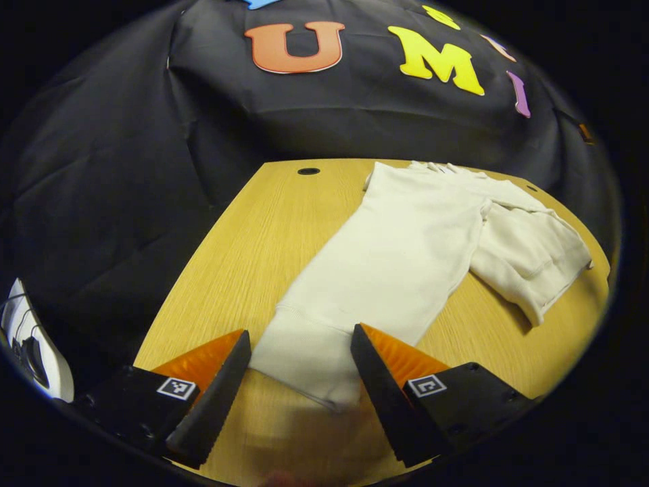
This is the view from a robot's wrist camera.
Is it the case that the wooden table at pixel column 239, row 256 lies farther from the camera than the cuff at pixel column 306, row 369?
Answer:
Yes.
